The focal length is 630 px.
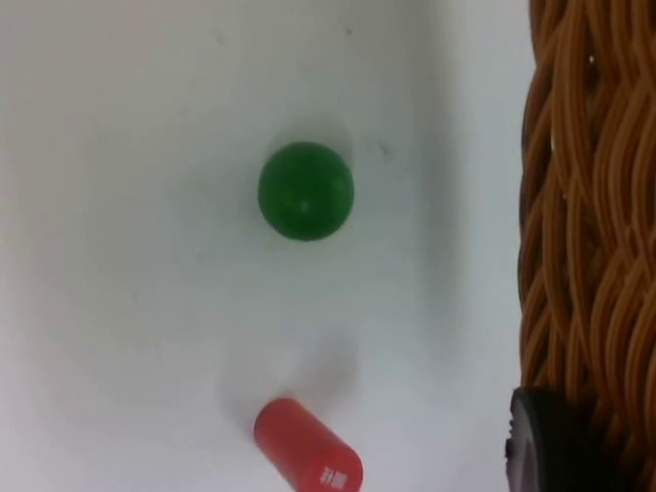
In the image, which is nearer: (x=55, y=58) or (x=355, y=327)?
(x=55, y=58)

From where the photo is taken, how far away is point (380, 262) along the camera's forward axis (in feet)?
1.088

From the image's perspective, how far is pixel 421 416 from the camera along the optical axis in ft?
1.153

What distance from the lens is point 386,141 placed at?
0.327 metres

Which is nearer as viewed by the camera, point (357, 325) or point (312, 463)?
point (312, 463)

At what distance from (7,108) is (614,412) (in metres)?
0.247

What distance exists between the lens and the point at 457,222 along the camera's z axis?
1.149ft

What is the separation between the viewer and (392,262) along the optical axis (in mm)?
335

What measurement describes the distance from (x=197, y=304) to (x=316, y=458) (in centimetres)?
8.9

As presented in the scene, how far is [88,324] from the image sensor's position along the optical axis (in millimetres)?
273

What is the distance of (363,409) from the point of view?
335 mm

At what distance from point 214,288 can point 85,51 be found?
0.115m

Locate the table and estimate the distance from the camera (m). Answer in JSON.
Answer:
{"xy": [305, 308], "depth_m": 0.316}

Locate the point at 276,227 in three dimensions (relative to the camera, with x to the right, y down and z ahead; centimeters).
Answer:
(-2.5, -1.4, 28.3)

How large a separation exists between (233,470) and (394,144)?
0.183 metres

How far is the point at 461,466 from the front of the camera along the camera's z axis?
366 millimetres

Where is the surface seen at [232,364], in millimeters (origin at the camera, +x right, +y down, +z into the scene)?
(-48, 51, 302)
